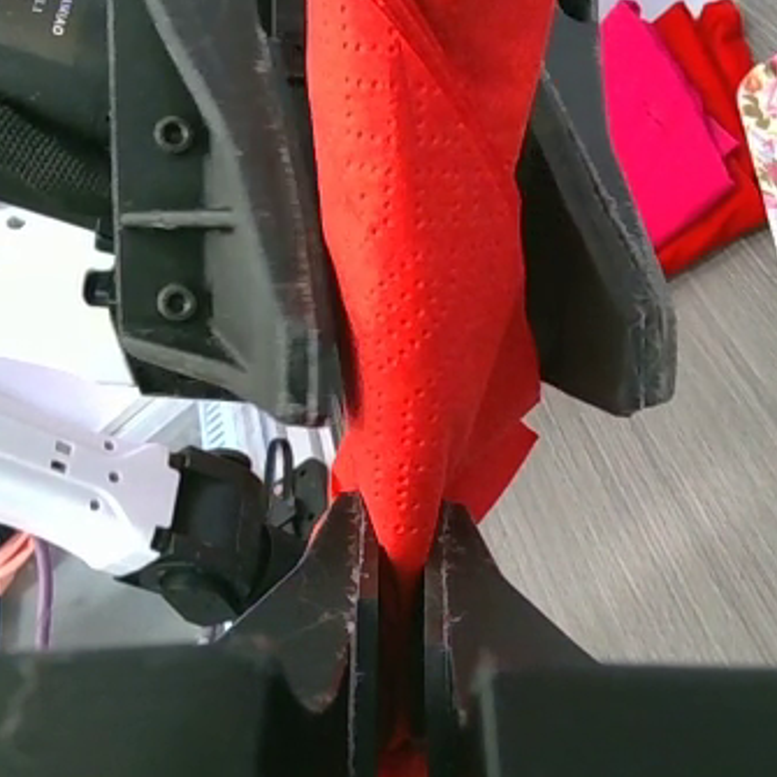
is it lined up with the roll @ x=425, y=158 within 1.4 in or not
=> No.
